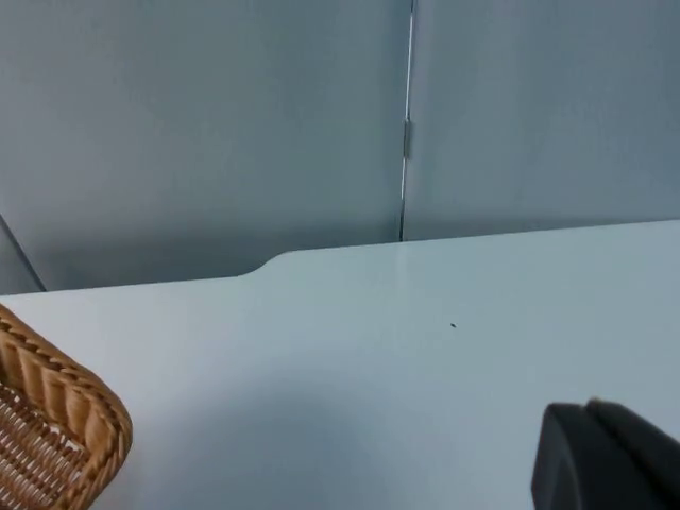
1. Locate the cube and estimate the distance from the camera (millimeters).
I can't spot any cube.
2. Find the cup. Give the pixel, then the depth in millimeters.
This photo doesn't show any cup.
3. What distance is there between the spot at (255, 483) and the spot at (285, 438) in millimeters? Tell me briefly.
distance from the spot at (255, 483) to the spot at (285, 438) is roughly 45 mm
